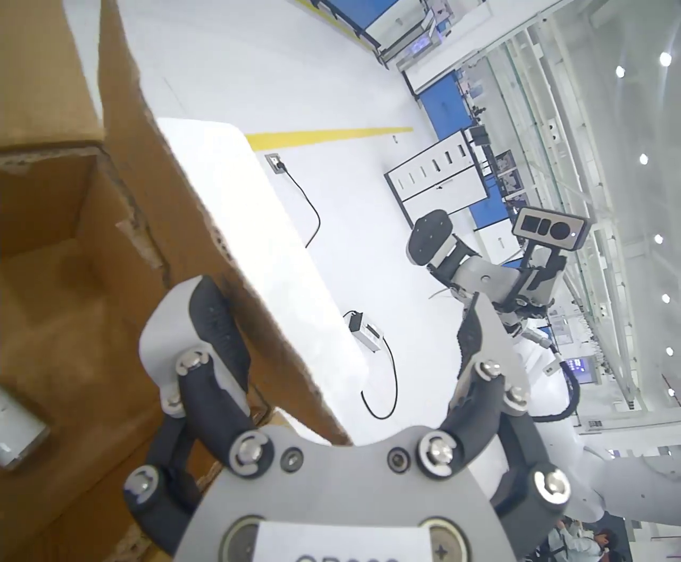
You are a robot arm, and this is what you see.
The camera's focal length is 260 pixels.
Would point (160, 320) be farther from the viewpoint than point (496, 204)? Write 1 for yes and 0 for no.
0
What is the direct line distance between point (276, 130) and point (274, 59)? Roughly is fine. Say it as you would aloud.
Sixty-six centimetres
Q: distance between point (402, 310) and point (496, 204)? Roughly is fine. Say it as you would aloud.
Three hundred seventy-six centimetres
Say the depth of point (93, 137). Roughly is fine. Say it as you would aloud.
Sixteen centimetres
